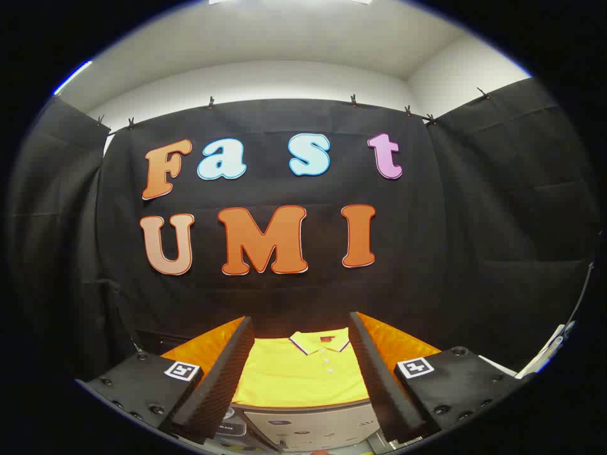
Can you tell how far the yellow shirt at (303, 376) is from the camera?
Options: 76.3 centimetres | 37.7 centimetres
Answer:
37.7 centimetres
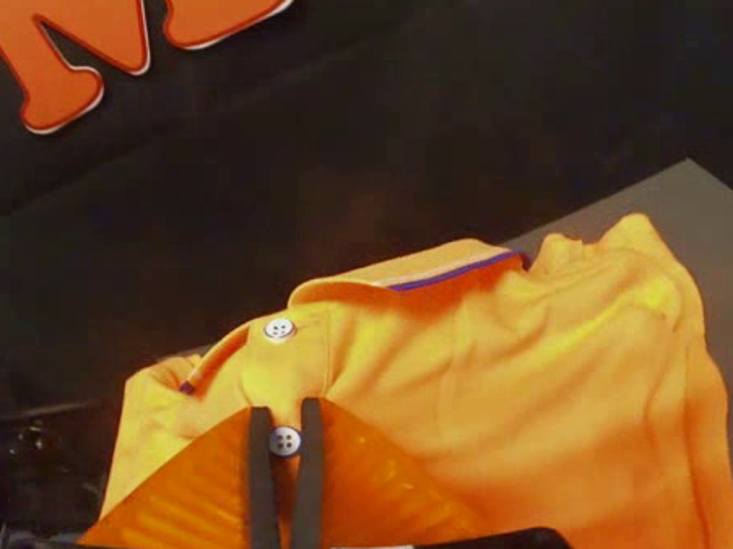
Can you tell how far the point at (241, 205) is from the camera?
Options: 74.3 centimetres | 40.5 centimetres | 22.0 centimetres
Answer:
74.3 centimetres
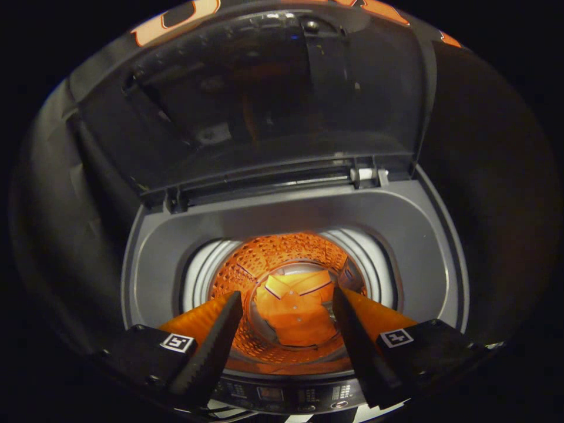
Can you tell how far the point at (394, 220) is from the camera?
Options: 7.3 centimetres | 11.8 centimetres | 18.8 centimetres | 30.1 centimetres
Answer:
18.8 centimetres
